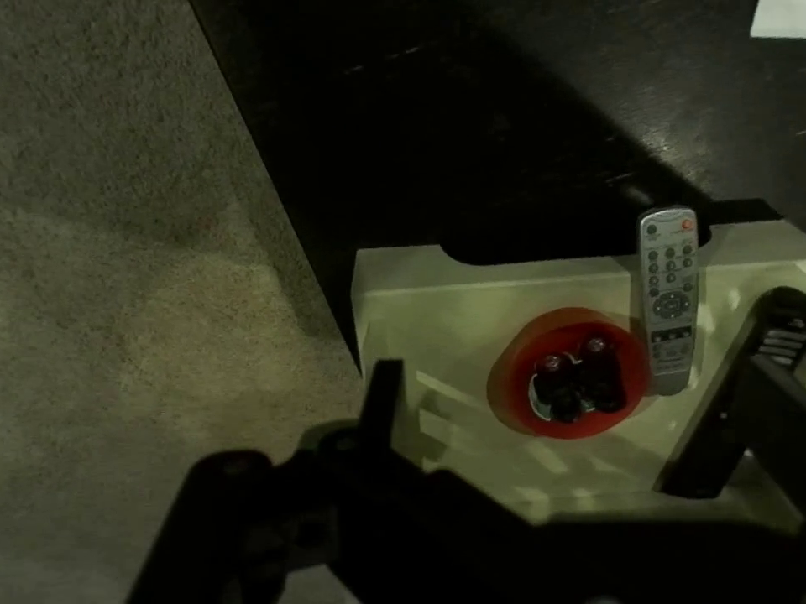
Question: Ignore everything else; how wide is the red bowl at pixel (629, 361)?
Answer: approx. 11.9 cm

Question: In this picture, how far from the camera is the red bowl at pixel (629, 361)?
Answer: approx. 51.3 cm

